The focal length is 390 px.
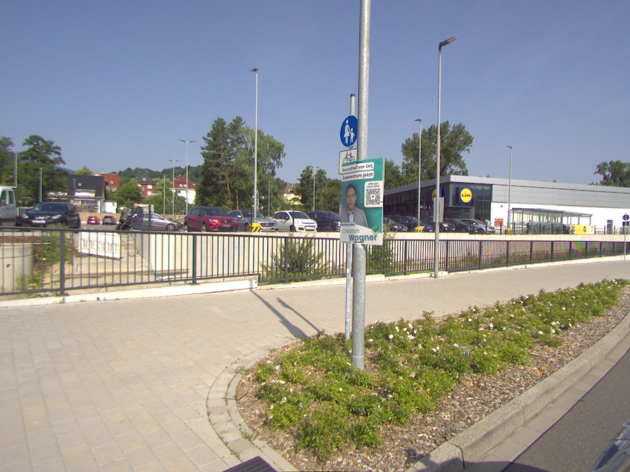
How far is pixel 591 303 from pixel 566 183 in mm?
53963

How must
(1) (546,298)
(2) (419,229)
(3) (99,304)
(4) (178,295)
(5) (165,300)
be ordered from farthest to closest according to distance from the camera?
1. (2) (419,229)
2. (1) (546,298)
3. (4) (178,295)
4. (5) (165,300)
5. (3) (99,304)

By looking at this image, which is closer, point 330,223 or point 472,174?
point 330,223

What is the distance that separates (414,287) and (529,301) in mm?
3006

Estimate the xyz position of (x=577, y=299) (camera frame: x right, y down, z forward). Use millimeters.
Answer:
(6121, 1433, 9020)

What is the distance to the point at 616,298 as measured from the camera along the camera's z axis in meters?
9.07

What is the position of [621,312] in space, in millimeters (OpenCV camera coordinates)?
(6032, 1455, 7629)

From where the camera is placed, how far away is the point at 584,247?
75.9 feet

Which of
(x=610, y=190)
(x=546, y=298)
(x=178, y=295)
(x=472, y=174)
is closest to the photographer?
(x=178, y=295)

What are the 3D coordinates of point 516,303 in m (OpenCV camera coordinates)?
(4.38, 1.42, 8.43)

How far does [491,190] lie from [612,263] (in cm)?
2938

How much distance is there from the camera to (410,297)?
932 cm

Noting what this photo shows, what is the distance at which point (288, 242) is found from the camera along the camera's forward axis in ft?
33.8

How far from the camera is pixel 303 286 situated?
411 inches

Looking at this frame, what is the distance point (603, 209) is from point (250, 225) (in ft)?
192

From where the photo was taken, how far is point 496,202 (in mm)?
50415

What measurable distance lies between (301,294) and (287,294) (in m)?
0.33

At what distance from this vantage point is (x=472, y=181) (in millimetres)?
48944

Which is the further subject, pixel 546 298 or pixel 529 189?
pixel 529 189

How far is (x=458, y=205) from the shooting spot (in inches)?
1908

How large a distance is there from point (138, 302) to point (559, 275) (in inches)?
592

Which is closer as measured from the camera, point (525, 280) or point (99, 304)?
point (99, 304)

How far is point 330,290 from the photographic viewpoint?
994cm
